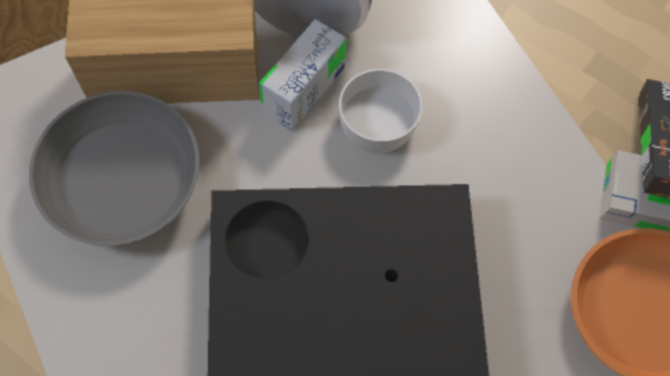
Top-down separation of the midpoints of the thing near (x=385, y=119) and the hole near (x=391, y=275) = 114mm
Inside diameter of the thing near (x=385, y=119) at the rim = 49mm
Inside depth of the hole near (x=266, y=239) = 13mm
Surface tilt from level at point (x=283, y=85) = 0°
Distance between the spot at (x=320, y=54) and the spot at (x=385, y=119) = 59mm
